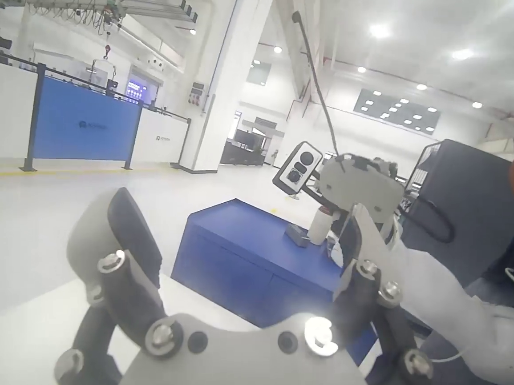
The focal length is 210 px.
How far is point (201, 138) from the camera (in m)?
4.290
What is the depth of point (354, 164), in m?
0.153
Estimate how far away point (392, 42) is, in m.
4.972
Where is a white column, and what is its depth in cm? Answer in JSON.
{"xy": [211, 126], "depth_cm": 435.6}
